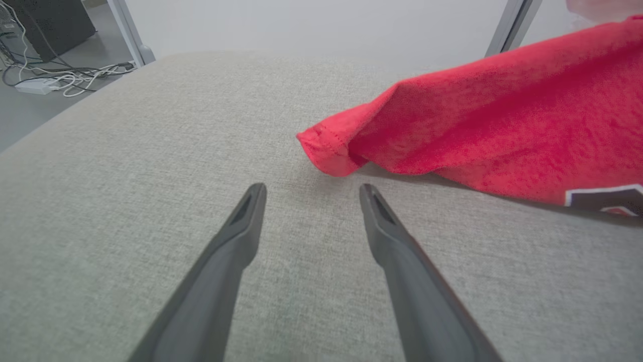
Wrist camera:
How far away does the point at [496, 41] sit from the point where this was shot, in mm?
532 millimetres
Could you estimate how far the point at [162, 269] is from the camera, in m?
0.131 metres
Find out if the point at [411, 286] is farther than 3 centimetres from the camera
yes
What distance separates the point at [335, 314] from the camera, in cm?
11.4 centimetres
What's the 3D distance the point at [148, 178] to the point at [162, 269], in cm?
7.7 centimetres
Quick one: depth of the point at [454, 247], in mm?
133 millimetres
